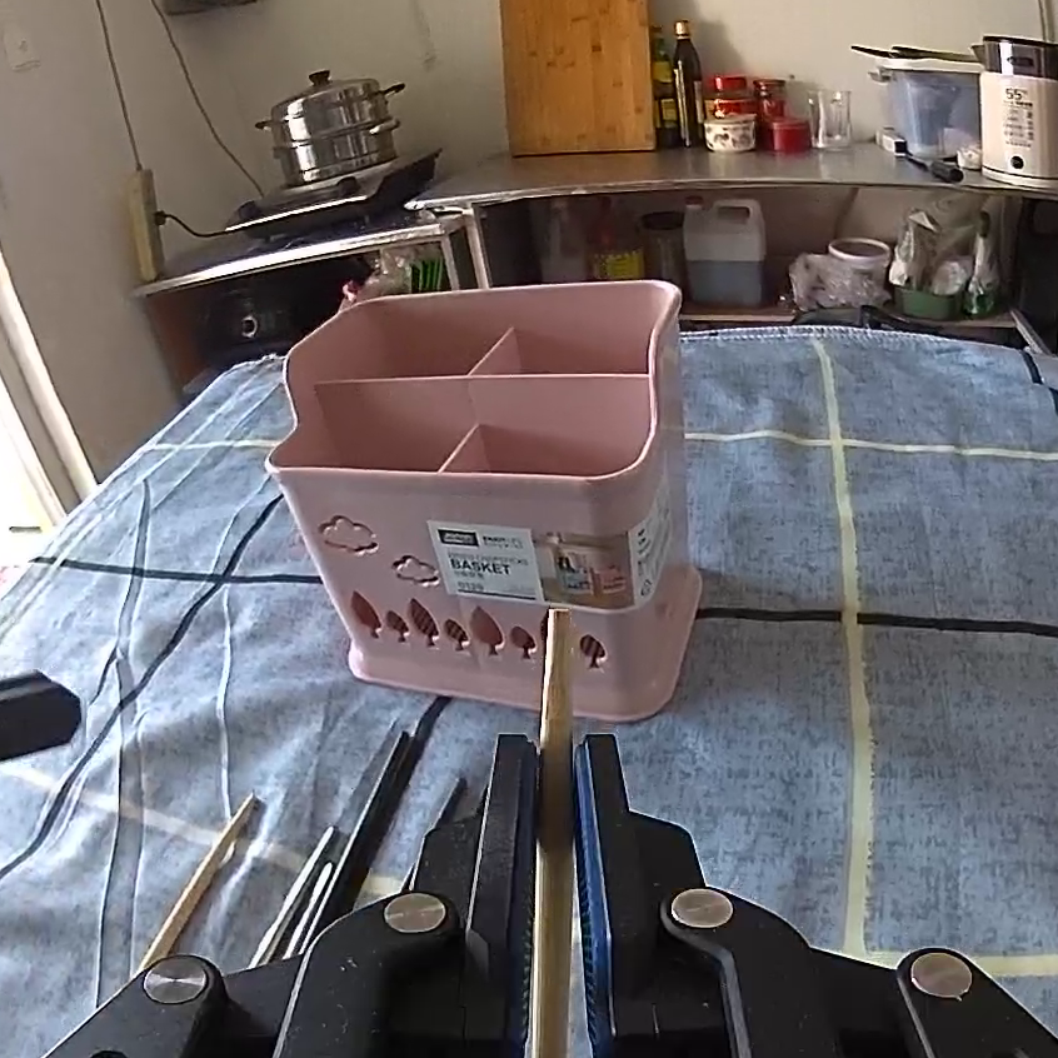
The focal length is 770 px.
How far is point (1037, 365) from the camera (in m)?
0.455
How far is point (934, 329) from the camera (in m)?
1.271
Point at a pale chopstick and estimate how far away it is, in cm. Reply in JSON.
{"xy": [228, 836], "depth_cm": 27.2}
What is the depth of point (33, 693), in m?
0.178
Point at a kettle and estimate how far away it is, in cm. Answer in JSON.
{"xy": [1027, 148], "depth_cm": 85.8}
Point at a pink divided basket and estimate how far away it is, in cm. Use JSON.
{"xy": [548, 390], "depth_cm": 27.0}
